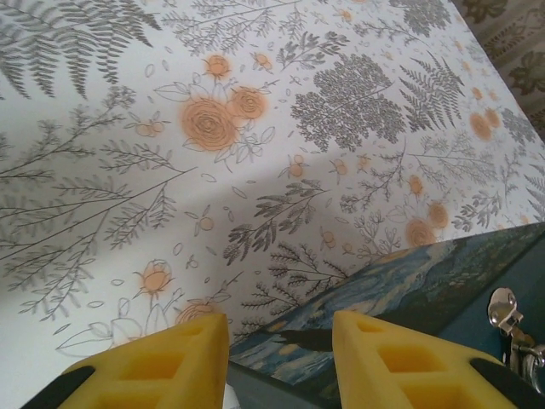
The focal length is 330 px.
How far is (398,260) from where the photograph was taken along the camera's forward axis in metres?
0.249

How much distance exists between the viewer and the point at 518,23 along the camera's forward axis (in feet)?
1.660

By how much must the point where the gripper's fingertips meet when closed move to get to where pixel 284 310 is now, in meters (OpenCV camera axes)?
(0.005, 0.040, 0.139)

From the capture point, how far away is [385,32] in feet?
1.305

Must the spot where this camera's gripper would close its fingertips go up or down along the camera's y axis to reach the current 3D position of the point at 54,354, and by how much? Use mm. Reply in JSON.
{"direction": "down", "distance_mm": 43}

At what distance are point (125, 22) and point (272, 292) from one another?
0.227m

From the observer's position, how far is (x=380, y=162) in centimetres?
32.3

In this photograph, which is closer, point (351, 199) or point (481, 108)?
point (351, 199)

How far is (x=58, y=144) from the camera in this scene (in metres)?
0.200

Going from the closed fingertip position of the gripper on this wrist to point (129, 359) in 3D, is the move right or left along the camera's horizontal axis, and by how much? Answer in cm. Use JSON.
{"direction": "left", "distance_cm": 3.1}

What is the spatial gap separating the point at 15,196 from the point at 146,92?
10.7cm

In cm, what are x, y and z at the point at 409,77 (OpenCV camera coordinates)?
(15.9, -15.0, 39.0)

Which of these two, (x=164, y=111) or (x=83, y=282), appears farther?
(x=164, y=111)

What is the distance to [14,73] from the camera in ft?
0.660

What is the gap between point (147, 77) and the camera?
0.788 ft

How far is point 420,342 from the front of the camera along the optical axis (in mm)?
71

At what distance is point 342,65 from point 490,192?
0.235 meters

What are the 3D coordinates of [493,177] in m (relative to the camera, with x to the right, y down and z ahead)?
(0.270, -0.034, 0.406)

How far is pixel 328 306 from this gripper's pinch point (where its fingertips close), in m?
0.114

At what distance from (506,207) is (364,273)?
0.264 m

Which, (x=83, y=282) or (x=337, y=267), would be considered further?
(x=337, y=267)

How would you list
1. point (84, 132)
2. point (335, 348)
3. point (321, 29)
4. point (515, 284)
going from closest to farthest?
point (335, 348) < point (515, 284) < point (84, 132) < point (321, 29)

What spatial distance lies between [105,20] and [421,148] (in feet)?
1.033

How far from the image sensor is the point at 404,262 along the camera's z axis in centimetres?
23.4

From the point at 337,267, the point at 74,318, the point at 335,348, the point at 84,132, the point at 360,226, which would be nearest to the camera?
the point at 335,348

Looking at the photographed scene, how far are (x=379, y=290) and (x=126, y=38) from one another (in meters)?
0.247

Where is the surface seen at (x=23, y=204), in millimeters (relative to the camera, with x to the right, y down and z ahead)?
(-140, -1, 183)
